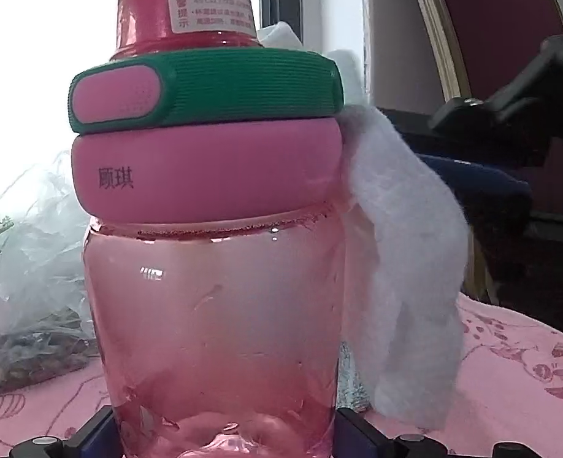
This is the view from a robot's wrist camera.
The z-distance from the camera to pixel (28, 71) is 0.418 m.
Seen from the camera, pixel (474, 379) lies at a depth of 0.240 m.
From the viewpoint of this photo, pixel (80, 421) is 0.190 m away.
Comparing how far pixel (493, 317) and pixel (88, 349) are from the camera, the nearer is pixel (88, 349).
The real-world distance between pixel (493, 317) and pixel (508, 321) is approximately 0.013 m.
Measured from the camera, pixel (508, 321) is 0.315 m away.
